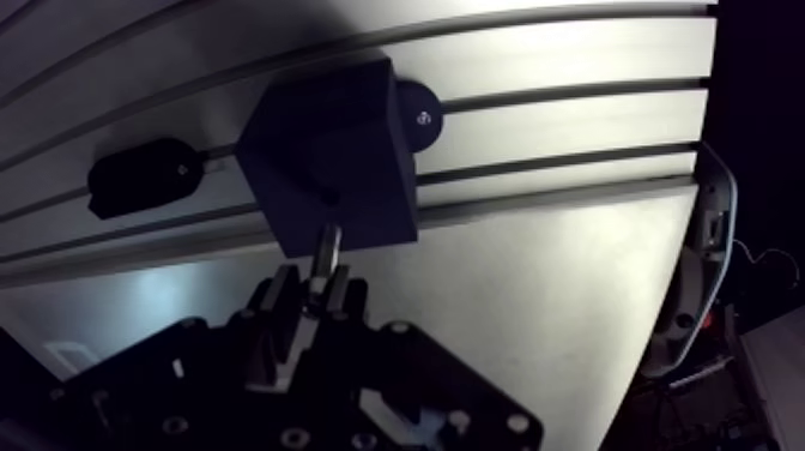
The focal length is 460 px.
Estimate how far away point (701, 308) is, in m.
0.350
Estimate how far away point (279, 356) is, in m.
0.144
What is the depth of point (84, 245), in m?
0.351
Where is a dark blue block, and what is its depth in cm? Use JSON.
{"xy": [325, 160], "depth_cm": 20.7}
